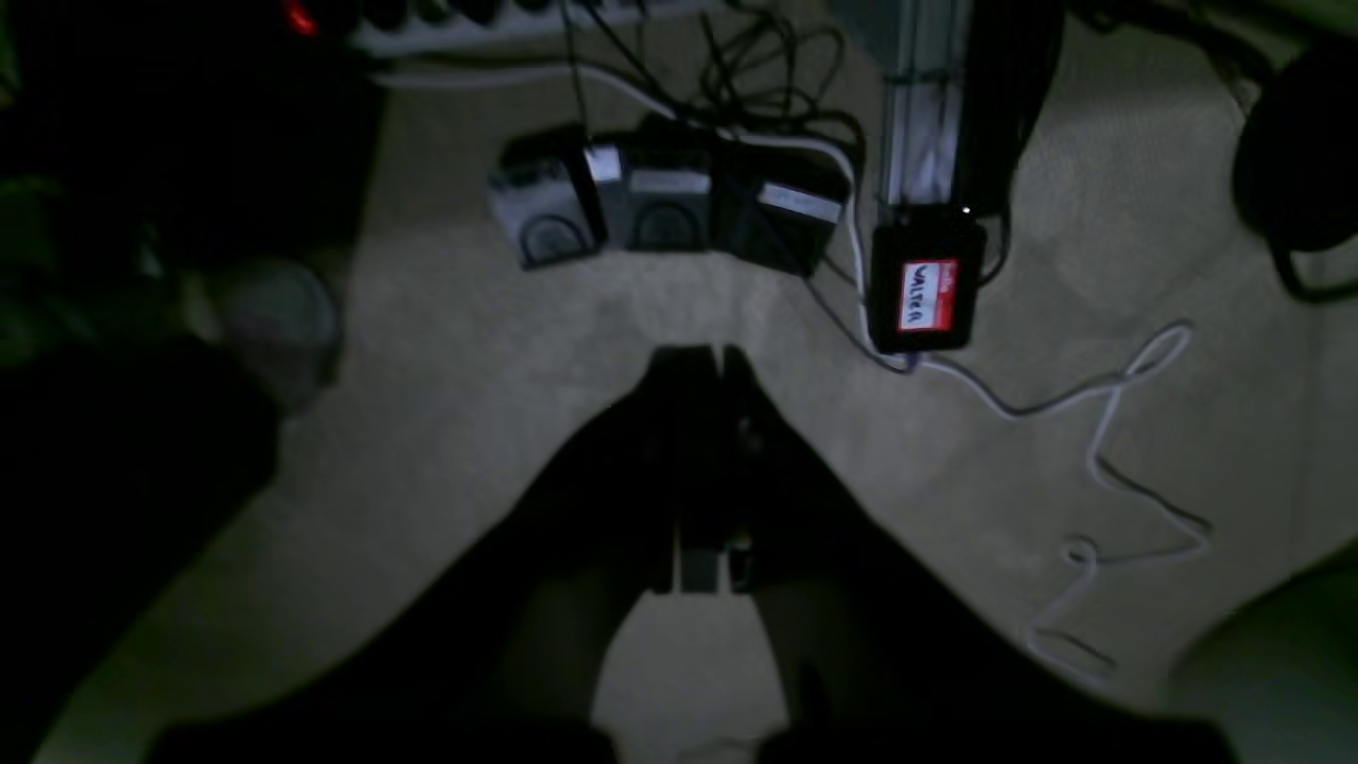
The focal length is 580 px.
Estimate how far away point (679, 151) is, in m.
0.585
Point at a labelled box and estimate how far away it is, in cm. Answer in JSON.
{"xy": [925, 292], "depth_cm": 58.5}
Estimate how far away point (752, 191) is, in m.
0.597
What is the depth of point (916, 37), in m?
0.474
